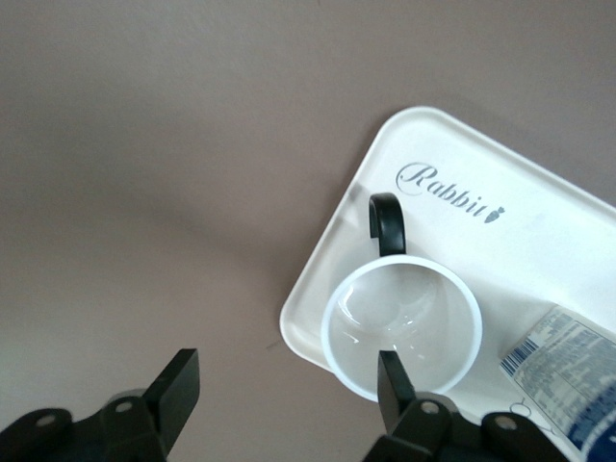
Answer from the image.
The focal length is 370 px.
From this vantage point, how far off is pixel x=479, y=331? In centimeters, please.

22.3 cm.

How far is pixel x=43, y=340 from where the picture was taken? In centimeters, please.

33.5 cm.

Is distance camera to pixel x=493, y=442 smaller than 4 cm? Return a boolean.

False

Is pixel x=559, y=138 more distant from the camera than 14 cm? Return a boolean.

True

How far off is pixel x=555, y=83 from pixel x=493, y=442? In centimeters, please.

27.6 cm.

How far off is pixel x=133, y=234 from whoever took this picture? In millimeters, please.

311 mm.

